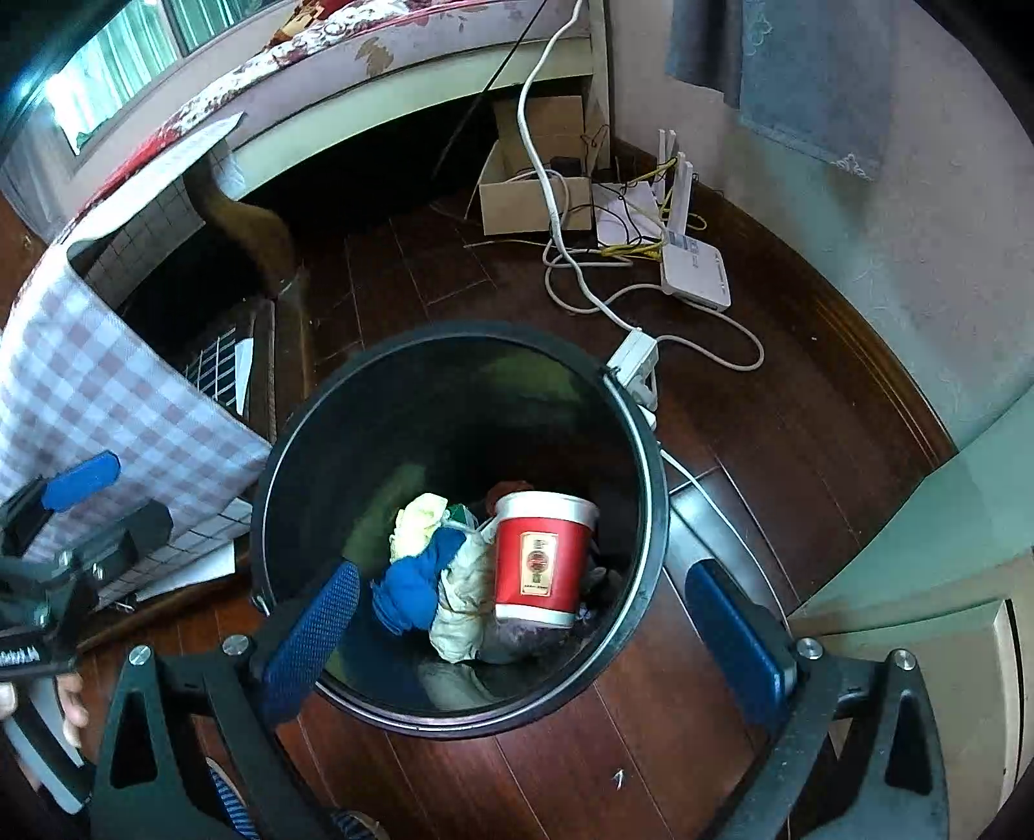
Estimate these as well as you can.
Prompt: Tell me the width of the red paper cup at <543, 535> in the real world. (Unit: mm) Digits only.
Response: 59

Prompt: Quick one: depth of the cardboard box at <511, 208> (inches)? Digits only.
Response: 23.9

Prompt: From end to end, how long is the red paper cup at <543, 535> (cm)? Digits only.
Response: 8.4

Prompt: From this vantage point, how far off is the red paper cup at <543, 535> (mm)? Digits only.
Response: 248

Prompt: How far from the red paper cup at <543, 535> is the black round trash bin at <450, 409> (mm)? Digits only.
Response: 129

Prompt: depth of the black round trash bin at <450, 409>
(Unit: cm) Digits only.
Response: 31.4

